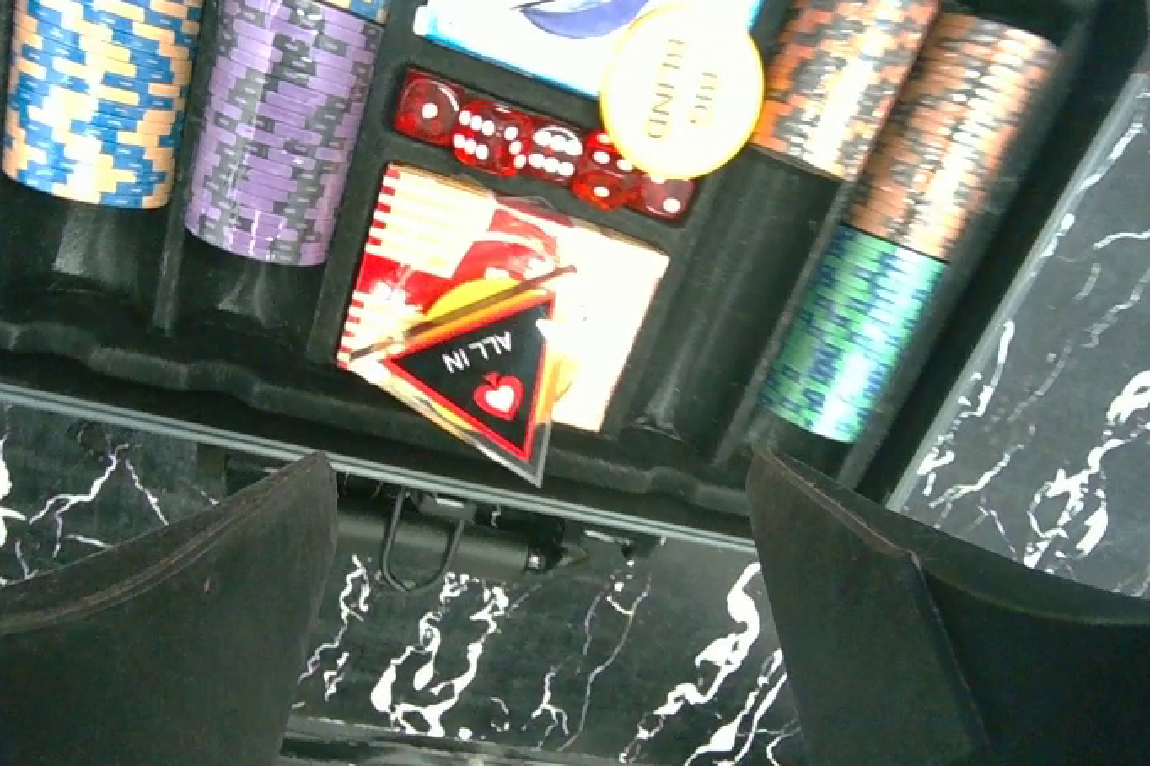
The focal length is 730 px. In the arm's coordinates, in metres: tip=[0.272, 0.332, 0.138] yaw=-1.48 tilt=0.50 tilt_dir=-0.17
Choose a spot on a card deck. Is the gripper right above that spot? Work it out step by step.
Card deck: at (419, 255)
Going straight down, the gripper lands at: (491, 343)
Error right in the picture ≈ -0.020 m
Error up in the picture ≈ 0.022 m
Picture right, in the arm's axes = (cos(yaw), sin(yaw)) = (cos(-1.48), sin(-1.48)) = (0.091, -0.996)
Picture up, in the arm's axes = (-sin(yaw), cos(yaw)) = (0.996, 0.091)
Move = error right * picture right + error up * picture up = -0.020 * (0.091, -0.996) + 0.022 * (0.996, 0.091) = (0.020, 0.022) m
Target = tip + move = (0.272, 0.332) + (0.020, 0.022) = (0.292, 0.354) m
Distance to move = sqrt(0.020^2 + 0.022^2) = 0.030 m
Lined up (within 0.02 m)? 0.030 >= 0.02, so no
